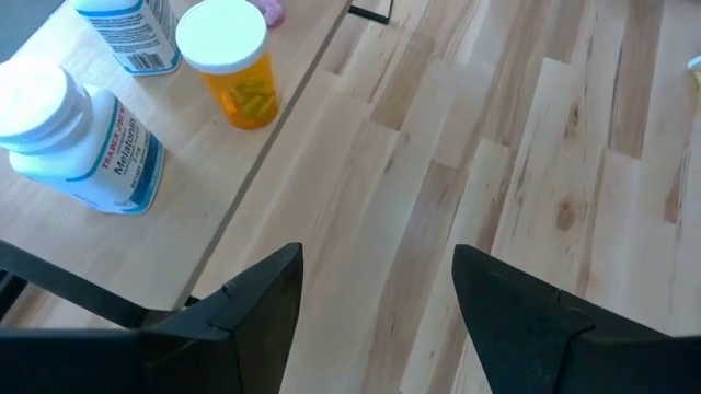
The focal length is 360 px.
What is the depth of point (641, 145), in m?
0.408
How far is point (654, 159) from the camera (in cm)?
40.3
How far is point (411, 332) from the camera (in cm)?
33.7
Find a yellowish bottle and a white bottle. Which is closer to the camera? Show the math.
Yellowish bottle: at (222, 29), depth: about 18.0 cm
White bottle: at (81, 147), depth: about 15.8 cm
Comparison: 15.8 < 18.0
Answer: white bottle
